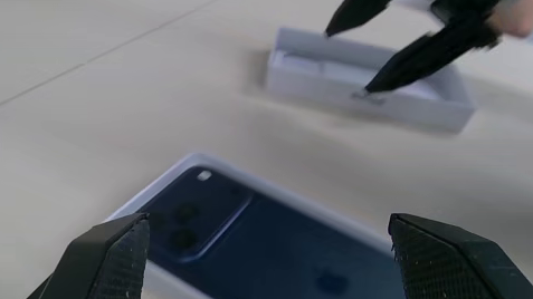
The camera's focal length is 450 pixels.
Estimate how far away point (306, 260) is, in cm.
22.4
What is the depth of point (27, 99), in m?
0.32
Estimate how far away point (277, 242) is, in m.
0.23
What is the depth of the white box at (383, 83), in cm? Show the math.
True size: about 18.1 cm
Endpoints: (270, 58), (473, 103)
Apparent size = sqrt((473 - 270)^2 + (103 - 58)^2) = 208 px
Depth = focal length * true size / apparent size = 450 * 18.1 / 208 = 39.2 cm
